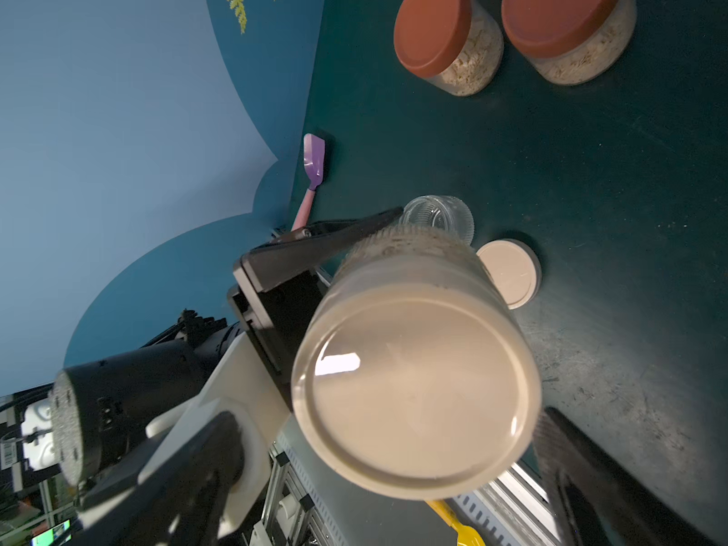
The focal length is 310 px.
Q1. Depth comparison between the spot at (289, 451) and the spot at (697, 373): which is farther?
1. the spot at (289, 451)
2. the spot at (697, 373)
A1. 1

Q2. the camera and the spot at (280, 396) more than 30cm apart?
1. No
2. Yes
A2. 1

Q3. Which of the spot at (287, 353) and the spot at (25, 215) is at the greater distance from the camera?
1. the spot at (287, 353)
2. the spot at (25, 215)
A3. 2

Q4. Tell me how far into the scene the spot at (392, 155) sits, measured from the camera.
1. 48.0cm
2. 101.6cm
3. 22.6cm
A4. 1

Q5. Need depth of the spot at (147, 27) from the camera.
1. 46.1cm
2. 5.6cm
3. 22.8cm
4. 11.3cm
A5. 1

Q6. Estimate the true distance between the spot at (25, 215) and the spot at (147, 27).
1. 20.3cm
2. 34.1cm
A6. 2

